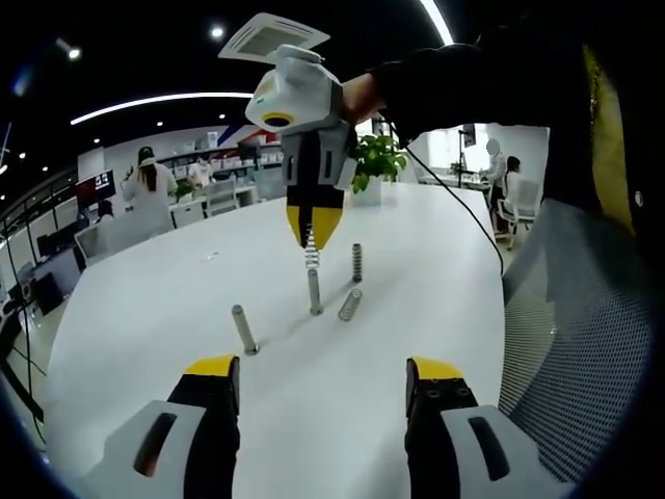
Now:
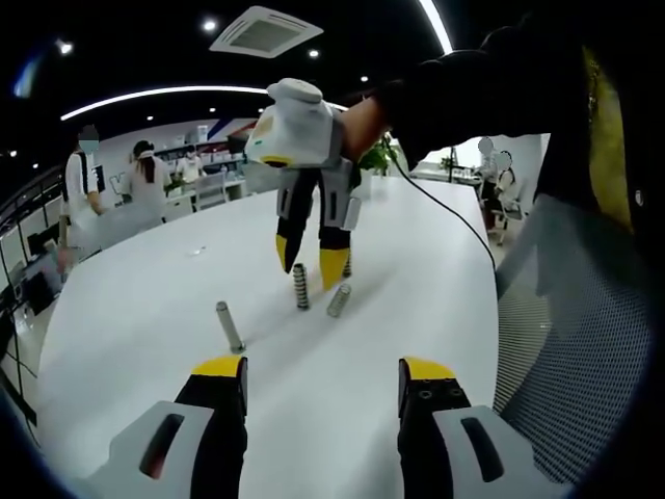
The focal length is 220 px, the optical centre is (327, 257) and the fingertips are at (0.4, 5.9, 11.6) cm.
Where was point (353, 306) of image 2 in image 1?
[364, 310]
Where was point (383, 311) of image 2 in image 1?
[393, 315]
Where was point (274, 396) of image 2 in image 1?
[283, 400]
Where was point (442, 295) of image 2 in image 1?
[450, 298]
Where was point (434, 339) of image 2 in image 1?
[442, 340]
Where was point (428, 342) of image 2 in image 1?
[436, 344]
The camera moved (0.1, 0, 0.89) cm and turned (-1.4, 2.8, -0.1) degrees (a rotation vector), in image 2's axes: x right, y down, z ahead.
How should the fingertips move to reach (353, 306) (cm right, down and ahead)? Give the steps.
In image 1: (364, 310)
Lens distortion: small
Without the rotation = (364, 310) rotated by (1.4, -2.8, 0.1) degrees = (353, 304)
Shift in y = 304 - 306 = -2 px, too small to triangulate
Depth by eye ≈ 26.5 cm
Right of the camera = (x - centre x) * depth / focal length = (353 - 327) * 26.5 / 220 = 3.1 cm
Down from the camera = (y - centre y) * depth / focal length = (306 - 257) * 26.5 / 220 = 5.9 cm
Offset = (right, down, depth) - fingertips = (3.1, 5.9, 26.5) - (0.4, 5.9, 11.6) = (2.7, 0.0, 14.9) cm
Would the fingertips close on that exact spot? no
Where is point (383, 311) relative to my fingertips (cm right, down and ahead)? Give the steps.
In image 1: (393, 315)
Lens distortion: small
Without the rotation = (393, 315) rotated by (1.4, -2.8, 0.1) degrees = (381, 309)
Shift in x = 381 - 383 = -2 px, too small to triangulate
Depth by eye ≈ 25.3 cm
Right of the camera ≈ 6.8 cm
Down from the camera ≈ 6.4 cm
Offset = (right, down, depth) - fingertips = (6.8, 6.4, 25.3) - (0.4, 5.9, 11.6) = (6.4, 0.5, 13.7) cm
Would the fingertips close on that exact spot? no
